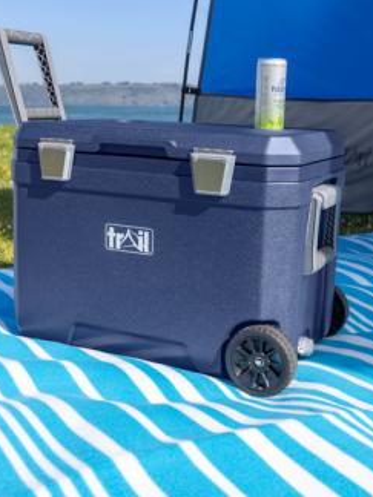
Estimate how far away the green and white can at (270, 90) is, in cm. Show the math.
Edge pixels: (272, 57), (269, 129)
Physical span ≈ 14.6 cm
Span in the image = sqrt((272 - 269)^2 + (129 - 57)^2) = 72 px
Focal length ≈ 700 px
Depth = focal length * physical span / span in the image = 700 * 14.6 / 72 = 141.9 cm
